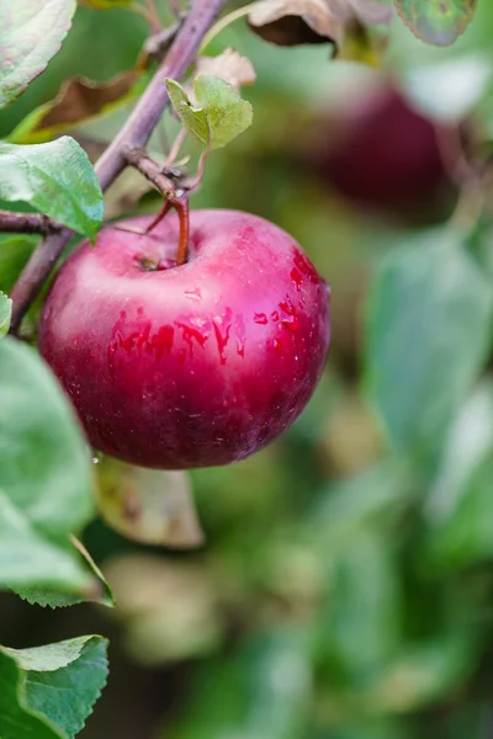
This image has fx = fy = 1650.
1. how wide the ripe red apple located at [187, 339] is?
about 72 millimeters
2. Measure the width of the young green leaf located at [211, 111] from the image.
about 16 millimeters
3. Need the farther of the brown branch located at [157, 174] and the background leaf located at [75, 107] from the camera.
the background leaf
